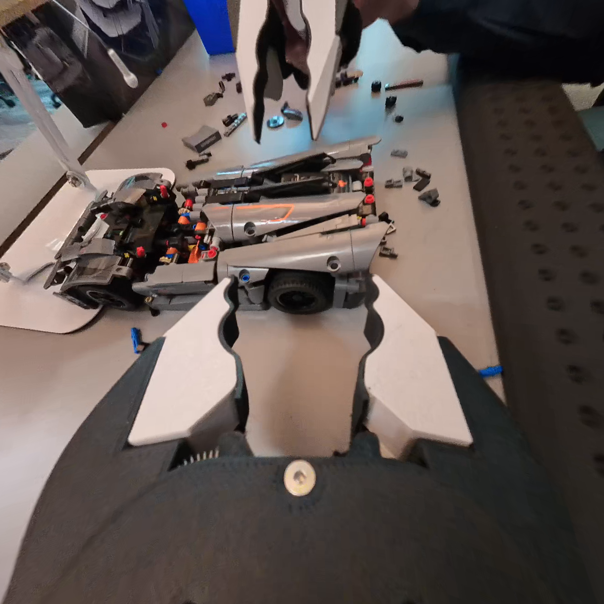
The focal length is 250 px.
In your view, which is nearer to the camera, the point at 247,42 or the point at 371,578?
the point at 371,578

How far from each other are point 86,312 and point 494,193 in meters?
0.375

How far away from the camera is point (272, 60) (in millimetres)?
227

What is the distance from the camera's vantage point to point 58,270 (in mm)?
211

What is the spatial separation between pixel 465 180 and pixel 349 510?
0.296 m

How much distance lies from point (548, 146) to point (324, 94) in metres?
0.201

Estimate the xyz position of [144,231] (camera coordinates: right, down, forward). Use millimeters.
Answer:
(-129, -58, 208)

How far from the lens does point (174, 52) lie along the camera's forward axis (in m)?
0.520

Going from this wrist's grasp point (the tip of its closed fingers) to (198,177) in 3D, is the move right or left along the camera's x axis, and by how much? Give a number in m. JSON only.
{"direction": "left", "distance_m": 0.127}

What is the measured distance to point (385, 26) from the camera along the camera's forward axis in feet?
1.423

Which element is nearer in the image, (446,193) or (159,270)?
(159,270)

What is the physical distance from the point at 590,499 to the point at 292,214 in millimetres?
207

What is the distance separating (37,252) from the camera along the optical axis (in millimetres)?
282

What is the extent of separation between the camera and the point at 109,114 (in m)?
0.415

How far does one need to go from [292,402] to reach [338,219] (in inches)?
4.91

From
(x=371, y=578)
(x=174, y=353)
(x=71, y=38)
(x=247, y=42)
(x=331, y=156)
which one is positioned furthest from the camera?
(x=71, y=38)

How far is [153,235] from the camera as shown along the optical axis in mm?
204

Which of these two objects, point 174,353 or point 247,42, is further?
point 247,42

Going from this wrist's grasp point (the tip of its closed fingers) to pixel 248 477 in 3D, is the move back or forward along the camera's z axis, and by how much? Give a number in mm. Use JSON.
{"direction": "back", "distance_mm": 102}

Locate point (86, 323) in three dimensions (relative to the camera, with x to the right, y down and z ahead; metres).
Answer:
(-0.194, 0.019, 0.228)

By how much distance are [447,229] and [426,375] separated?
19.4 cm

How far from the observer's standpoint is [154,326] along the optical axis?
0.722ft

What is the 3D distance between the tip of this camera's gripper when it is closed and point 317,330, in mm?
60

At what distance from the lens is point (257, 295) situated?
18.5 cm

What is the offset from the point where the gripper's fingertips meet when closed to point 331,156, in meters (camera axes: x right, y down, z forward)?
(0.021, -0.087, 0.027)

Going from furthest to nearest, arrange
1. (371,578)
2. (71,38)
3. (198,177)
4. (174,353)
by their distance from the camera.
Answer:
(71,38)
(198,177)
(174,353)
(371,578)

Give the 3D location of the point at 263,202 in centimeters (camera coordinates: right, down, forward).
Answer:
(-2.5, -6.5, 16.7)
